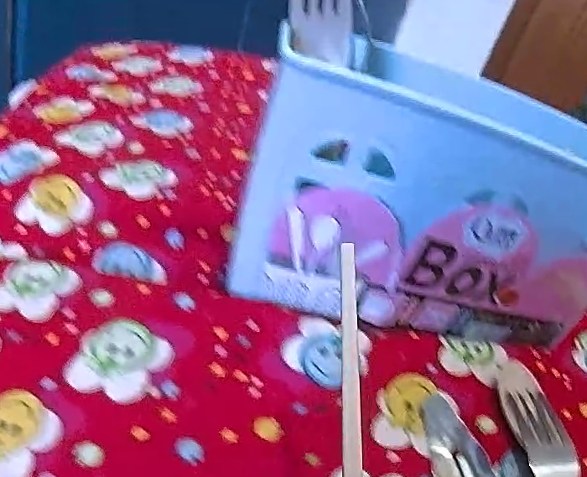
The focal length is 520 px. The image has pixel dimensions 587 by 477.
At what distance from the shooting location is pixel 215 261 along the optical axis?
268 mm

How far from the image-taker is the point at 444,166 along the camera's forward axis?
187 mm

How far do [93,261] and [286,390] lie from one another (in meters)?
0.12

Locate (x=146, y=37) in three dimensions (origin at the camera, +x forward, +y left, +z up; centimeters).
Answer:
(73.7, 22.7, 31.9)

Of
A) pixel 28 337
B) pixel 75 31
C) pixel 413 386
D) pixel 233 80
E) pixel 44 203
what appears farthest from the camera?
pixel 75 31

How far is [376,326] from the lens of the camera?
9.24 inches

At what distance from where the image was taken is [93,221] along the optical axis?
0.853 feet

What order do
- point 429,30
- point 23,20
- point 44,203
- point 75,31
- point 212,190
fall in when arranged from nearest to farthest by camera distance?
point 44,203
point 212,190
point 23,20
point 75,31
point 429,30

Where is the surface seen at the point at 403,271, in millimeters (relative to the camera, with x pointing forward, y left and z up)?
(215, -46, -13)

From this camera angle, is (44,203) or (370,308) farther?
(44,203)

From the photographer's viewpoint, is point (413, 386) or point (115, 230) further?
point (115, 230)

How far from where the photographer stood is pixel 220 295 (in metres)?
0.23

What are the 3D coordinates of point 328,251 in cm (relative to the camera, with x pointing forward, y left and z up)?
(21.1, -1.4, -0.5)

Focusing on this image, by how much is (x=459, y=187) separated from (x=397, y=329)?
79mm

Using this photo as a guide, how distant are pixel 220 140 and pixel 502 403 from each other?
23.7cm

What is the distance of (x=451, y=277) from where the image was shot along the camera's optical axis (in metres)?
0.22

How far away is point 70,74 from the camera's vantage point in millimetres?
386

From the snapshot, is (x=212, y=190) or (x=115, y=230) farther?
(x=212, y=190)

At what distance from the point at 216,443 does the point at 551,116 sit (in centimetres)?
21.9

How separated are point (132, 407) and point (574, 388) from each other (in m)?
0.21

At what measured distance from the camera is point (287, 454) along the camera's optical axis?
0.566ft

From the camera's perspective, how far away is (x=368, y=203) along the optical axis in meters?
0.20

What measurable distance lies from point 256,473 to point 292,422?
0.03 metres
